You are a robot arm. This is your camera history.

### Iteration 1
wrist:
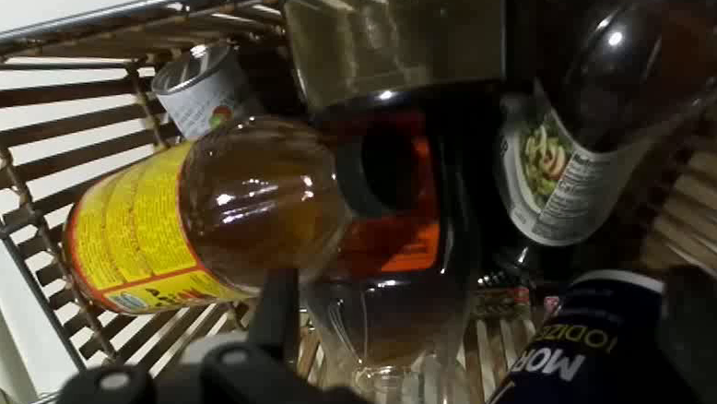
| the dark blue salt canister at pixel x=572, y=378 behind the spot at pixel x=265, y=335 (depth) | 5.4 inches. |
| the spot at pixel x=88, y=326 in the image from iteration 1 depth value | 13.6 inches. |
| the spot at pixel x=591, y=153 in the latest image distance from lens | 9.0 inches. |

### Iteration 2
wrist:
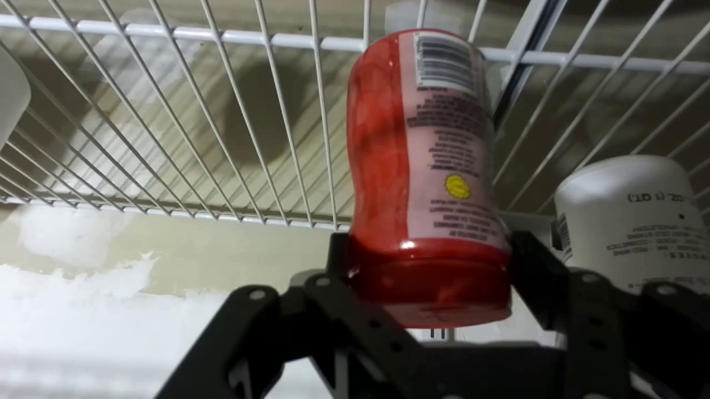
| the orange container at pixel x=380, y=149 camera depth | 6.3 inches. |
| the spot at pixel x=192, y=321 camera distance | 16.1 inches. |

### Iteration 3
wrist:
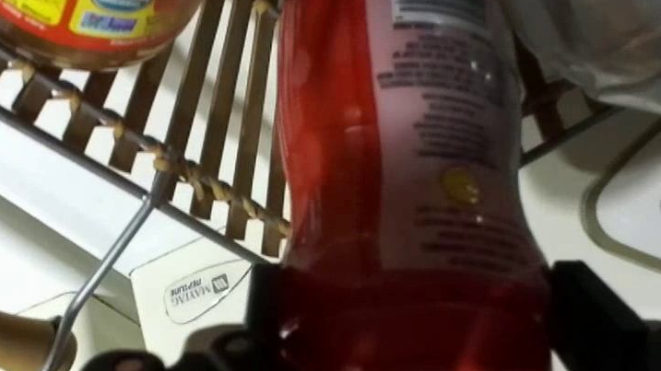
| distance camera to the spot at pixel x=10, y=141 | 12.7 inches. |
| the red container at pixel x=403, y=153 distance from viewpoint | 6.0 inches. |
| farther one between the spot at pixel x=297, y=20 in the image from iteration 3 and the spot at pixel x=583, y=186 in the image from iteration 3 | The spot at pixel x=583, y=186 in the image from iteration 3. |
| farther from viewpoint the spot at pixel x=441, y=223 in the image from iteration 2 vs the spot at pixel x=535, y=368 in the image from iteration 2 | The spot at pixel x=441, y=223 in the image from iteration 2. |
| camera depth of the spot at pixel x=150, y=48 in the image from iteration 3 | 7.1 inches. |
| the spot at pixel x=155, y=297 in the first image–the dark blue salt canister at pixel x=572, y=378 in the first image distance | 6.8 inches. |
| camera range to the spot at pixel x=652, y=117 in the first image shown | 8.3 inches. |
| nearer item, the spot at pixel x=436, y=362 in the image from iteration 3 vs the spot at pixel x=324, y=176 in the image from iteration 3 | The spot at pixel x=436, y=362 in the image from iteration 3. |
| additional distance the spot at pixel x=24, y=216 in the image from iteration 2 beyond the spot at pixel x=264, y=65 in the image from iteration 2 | 8.6 inches. |
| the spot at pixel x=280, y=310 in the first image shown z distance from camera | 5.2 inches. |
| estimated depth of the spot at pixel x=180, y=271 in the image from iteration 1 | 10.2 inches. |
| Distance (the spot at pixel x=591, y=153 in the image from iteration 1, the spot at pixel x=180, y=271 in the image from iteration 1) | 6.1 inches. |
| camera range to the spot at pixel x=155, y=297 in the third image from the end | 11.3 inches. |
